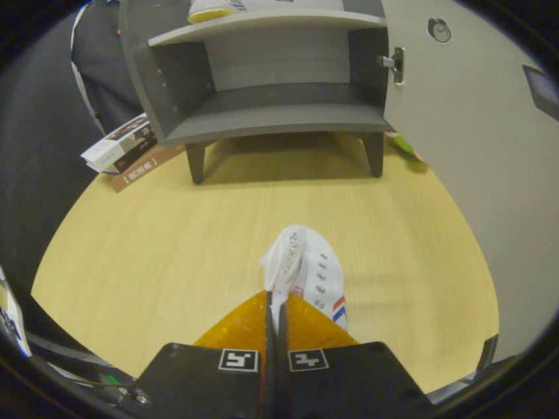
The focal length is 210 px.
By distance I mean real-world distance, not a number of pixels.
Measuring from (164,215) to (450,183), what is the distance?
1.358 ft

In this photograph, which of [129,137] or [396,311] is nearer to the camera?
[396,311]

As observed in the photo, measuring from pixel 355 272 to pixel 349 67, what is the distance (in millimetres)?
529

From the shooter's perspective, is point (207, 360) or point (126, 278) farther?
point (126, 278)

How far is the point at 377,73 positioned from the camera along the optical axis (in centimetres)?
27.2

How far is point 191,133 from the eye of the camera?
11.27 inches

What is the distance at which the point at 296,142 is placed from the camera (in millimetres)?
456

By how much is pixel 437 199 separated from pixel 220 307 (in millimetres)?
380

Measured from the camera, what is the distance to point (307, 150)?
0.427 metres

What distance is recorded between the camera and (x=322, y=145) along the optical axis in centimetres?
43.5

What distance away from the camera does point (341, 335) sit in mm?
87

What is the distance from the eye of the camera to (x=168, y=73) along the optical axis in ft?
0.819

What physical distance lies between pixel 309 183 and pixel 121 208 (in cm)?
38.5

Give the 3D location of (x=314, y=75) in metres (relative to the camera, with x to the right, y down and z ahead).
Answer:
(0.093, -0.388, 0.430)

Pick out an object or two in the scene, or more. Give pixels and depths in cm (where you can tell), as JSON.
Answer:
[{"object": "yellow sole", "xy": [201, 16]}, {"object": "brown booklet", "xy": [142, 170], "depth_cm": 42.7}, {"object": "wooden table", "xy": [158, 244], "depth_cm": 28.5}, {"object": "white shoe", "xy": [308, 267]}, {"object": "grey shoe cabinet", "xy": [270, 66], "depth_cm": 41.3}]

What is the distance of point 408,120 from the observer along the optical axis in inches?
8.25

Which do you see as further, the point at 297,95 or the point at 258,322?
the point at 297,95

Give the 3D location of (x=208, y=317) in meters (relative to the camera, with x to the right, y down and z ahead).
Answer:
(-0.079, 0.142, 0.203)
